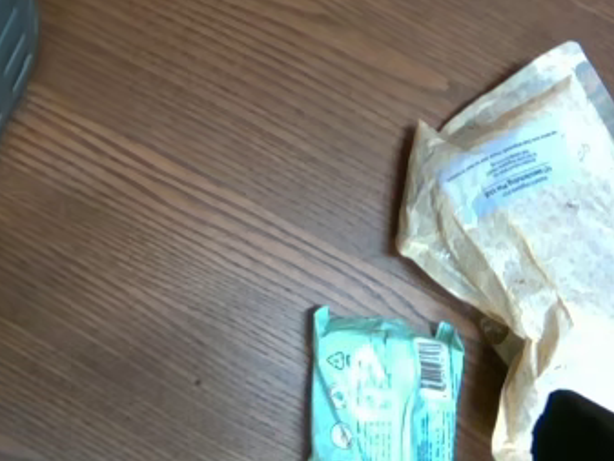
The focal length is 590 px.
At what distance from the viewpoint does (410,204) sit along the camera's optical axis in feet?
1.049

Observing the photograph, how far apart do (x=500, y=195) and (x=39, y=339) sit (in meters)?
0.244

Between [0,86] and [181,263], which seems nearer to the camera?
[0,86]

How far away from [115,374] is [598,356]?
23.3 centimetres

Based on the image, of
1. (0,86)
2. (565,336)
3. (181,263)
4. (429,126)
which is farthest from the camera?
(429,126)

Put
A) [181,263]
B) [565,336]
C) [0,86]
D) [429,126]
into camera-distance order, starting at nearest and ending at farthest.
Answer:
[0,86]
[565,336]
[181,263]
[429,126]

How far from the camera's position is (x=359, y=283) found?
330 millimetres

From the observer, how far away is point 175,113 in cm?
32.3

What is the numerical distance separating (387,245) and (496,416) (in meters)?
0.109

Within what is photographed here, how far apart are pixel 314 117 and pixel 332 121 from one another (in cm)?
1.1

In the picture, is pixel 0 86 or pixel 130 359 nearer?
pixel 0 86

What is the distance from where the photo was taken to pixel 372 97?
1.142ft

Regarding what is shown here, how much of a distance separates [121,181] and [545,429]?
0.260 metres

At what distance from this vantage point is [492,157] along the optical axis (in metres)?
0.312

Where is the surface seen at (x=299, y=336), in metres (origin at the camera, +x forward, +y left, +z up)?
(0.319, 0.005, -0.056)

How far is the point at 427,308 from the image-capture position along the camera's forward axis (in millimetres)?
336

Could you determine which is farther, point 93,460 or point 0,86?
point 93,460

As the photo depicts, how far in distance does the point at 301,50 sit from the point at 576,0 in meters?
0.184

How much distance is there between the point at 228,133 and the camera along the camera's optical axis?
12.88 inches

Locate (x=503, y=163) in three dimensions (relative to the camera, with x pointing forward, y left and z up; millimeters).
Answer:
(312, -99, 35)

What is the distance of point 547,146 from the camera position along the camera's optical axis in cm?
32.0

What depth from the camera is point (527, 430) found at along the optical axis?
11.75 inches

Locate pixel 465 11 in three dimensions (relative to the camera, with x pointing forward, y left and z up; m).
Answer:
(0.369, -0.097, 0.135)
